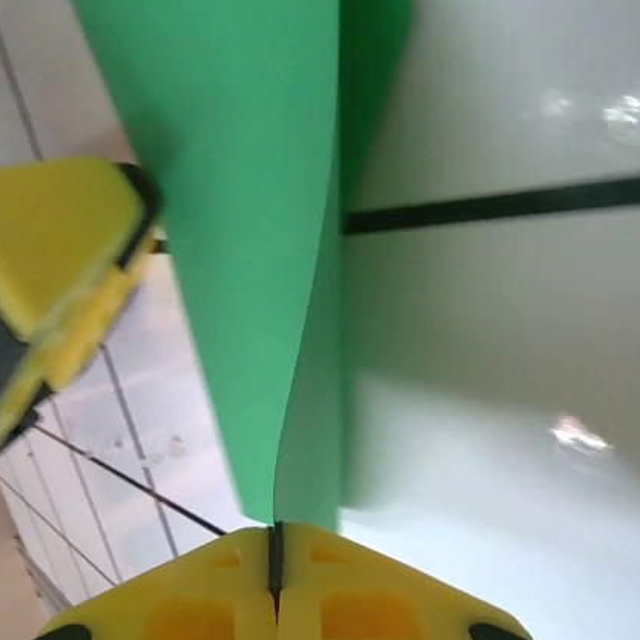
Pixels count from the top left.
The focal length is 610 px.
1. Find the left/right offset of the green sheet at pixel x=218, y=52 relative to the tips of the gripper. Answer in metres.
left: 0.011
2. how far ahead along the gripper direction is the green sheet at pixel x=218, y=52
Answer in metres. Just the number.
0.060
3. on the wrist cam picture how far up or down is the green sheet at pixel x=218, y=52 from where the fingers aim
Answer in metres.
up: 0.069
